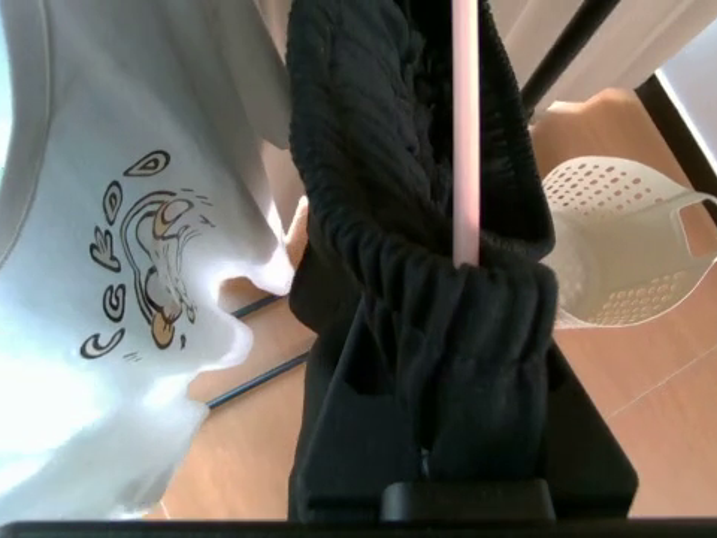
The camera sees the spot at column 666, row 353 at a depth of 1326 millimeters.
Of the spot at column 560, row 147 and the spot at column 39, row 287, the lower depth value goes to the spot at column 39, row 287.
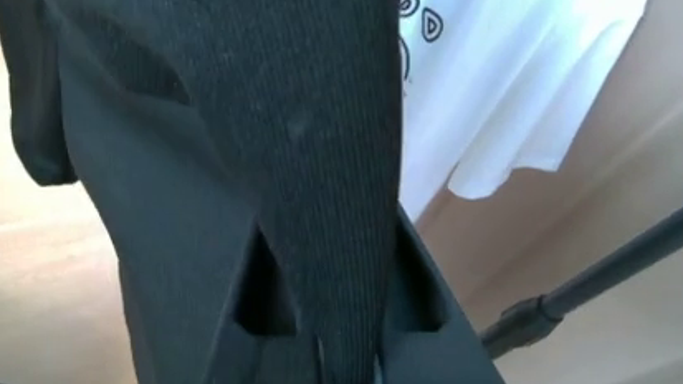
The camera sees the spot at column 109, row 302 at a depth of 1182 millimeters.
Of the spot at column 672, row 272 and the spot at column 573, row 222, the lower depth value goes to the spot at column 672, row 272.
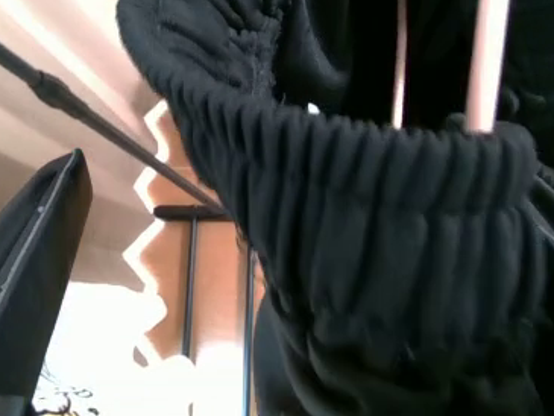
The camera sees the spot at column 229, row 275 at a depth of 1373 millimeters.
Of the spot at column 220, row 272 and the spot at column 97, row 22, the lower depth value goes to the spot at column 97, row 22.
